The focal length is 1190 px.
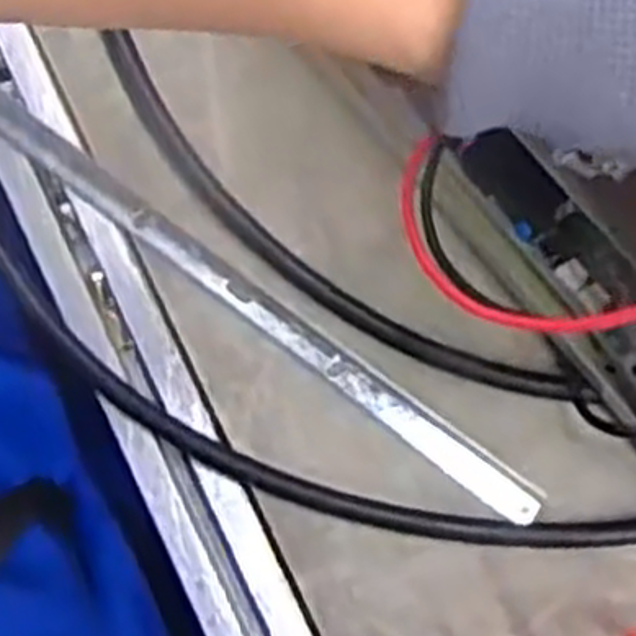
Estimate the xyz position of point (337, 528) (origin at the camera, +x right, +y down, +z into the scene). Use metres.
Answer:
(0.008, 0.089, 0.508)

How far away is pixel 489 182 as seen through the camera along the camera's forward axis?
494 mm

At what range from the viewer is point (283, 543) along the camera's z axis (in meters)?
0.506

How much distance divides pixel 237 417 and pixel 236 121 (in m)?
0.135

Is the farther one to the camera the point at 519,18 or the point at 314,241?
the point at 314,241

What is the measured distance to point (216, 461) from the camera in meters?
0.507

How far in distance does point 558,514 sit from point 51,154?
274mm

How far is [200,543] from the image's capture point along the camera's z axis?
51.7 centimetres

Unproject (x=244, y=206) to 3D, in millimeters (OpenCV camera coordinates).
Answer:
(-33, -50, 536)

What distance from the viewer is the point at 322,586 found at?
1.646 feet

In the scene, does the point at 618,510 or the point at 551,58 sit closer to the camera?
the point at 551,58

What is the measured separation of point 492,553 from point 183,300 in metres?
0.173

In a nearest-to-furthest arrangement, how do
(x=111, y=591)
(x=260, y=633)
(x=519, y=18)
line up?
(x=519, y=18) < (x=260, y=633) < (x=111, y=591)

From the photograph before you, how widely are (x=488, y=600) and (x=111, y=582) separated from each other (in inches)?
8.55

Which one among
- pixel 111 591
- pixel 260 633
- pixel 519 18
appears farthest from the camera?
pixel 111 591

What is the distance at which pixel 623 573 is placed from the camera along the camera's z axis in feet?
1.647

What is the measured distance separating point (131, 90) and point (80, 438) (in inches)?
8.45

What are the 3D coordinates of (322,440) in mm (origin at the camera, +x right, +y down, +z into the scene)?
(2, 53, 515)

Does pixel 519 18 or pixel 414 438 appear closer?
pixel 519 18

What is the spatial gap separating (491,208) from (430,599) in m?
0.165

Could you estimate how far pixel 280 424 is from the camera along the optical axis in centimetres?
51.8

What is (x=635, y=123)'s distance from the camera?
0.849 feet

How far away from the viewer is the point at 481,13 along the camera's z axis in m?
0.257
